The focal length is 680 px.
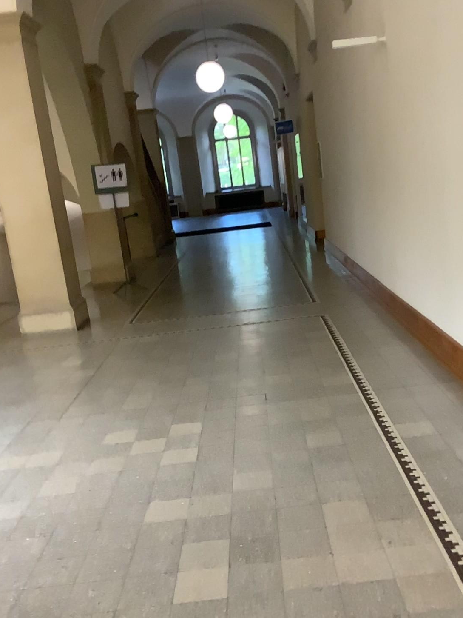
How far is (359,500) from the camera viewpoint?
2968 mm

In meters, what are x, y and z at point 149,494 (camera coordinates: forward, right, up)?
(3.29, -0.40, -0.90)

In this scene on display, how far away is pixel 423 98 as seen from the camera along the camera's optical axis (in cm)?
444

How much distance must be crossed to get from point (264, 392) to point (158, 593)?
86.7 inches

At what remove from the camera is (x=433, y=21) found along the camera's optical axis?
4088 mm

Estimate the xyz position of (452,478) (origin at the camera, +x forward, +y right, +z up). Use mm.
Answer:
(3043, 1008, -772)

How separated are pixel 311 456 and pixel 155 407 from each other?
136 centimetres

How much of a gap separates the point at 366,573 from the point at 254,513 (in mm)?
676

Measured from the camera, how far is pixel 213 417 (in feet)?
13.8

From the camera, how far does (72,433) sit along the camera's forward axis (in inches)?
166

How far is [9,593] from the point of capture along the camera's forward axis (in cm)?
261

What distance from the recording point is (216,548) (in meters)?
2.73

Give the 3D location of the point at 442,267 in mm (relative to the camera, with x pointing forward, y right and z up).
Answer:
(4433, 1399, 274)

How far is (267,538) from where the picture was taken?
2.76m

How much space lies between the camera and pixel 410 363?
478cm
